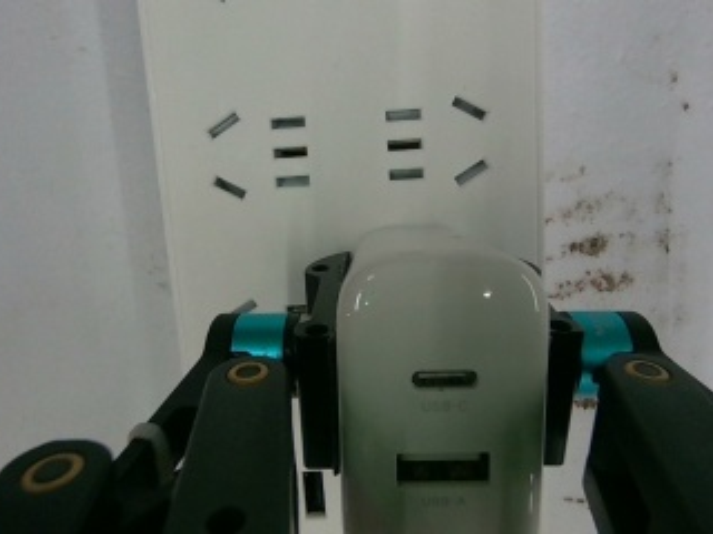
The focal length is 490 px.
the white USB charger or point (181,152) farther away: Point (181,152)
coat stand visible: No
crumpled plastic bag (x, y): Crumpled plastic bag not visible
